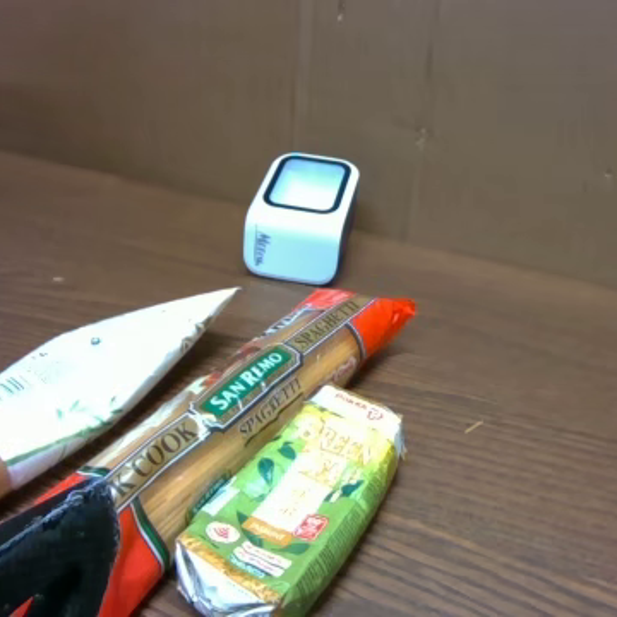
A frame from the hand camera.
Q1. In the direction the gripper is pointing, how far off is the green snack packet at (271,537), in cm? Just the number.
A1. 11.0

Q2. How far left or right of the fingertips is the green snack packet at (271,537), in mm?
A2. 50 to the left

